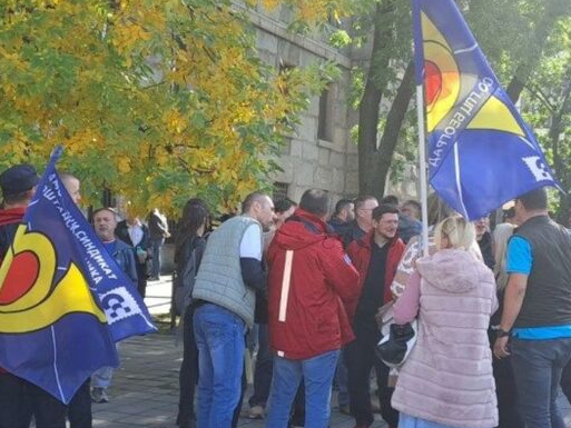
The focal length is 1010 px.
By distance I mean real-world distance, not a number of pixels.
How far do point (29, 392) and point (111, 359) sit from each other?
0.49m

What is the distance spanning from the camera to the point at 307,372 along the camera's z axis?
21.6 ft

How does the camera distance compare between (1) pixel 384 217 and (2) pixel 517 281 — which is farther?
(1) pixel 384 217

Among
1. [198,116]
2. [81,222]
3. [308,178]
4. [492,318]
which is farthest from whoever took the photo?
[308,178]

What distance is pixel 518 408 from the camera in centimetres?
634

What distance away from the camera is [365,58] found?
24.4m

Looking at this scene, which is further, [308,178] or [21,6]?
[308,178]

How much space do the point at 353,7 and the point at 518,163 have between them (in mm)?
4407

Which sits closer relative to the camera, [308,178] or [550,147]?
[308,178]

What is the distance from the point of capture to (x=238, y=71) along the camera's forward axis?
9291 millimetres

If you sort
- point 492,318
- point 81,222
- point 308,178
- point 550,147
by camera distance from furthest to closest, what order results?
point 550,147 → point 308,178 → point 492,318 → point 81,222

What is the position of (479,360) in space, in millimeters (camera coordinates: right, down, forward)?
(1061, 804, 5483)

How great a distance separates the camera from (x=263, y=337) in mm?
8997

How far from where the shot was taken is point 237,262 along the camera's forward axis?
6575 mm

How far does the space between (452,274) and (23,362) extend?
2.38 metres

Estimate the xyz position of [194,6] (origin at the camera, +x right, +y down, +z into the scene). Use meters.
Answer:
(-0.73, -1.67, 8.18)

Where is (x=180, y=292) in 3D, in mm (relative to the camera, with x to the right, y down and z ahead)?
(-1072, 813, 10391)

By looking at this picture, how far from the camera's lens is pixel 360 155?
15.5m

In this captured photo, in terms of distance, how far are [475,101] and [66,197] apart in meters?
2.46

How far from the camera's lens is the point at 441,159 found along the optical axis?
6.00 metres

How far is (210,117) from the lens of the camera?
9168 mm

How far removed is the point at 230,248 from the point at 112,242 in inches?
101

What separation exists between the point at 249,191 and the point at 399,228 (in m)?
1.74
